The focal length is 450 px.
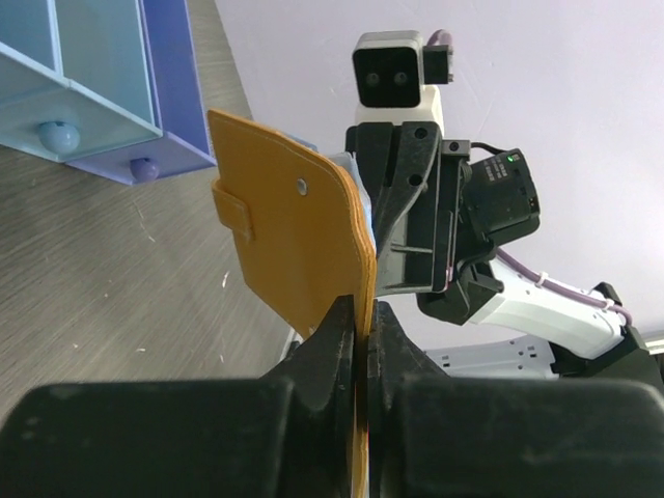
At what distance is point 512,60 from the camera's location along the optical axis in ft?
2.21

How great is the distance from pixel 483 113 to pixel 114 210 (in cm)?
57.4

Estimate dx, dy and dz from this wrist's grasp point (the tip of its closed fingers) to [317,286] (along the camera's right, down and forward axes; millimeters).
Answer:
(-13, -6, 8)

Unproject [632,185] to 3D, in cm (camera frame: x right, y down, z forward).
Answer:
(51.6, -11.0, 72.7)

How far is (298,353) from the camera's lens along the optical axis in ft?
0.31

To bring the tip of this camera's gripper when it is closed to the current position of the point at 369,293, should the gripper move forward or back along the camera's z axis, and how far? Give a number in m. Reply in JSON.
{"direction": "back", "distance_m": 0.027}

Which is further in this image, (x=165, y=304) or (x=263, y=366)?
(x=263, y=366)

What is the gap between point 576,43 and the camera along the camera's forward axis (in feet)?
2.15

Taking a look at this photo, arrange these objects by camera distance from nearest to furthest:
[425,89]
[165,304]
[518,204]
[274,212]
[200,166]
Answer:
[274,212] < [425,89] < [518,204] < [200,166] < [165,304]

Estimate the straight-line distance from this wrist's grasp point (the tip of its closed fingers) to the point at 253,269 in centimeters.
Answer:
6.4

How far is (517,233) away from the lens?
1.167 feet

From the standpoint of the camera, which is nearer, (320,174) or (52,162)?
(320,174)

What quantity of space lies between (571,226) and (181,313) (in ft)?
2.20

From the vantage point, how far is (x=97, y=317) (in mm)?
313

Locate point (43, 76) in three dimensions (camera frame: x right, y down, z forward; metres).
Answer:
(-0.128, -0.077, 0.208)

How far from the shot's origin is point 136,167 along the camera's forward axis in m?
0.33

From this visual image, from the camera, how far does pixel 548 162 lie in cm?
72.7

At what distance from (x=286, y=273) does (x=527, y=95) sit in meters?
0.66

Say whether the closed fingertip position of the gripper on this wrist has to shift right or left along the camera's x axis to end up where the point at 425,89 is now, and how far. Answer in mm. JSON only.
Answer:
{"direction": "right", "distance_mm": 54}

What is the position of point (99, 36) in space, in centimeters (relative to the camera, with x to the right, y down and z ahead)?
(-15.3, -14.0, 30.7)

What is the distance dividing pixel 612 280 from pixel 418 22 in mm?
578

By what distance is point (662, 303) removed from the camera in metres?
0.81

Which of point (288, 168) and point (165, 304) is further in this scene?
point (165, 304)

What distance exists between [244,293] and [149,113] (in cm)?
29.2

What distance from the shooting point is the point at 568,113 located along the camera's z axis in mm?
694

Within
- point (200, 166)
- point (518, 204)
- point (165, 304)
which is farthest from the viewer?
point (165, 304)

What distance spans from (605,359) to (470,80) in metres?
0.46
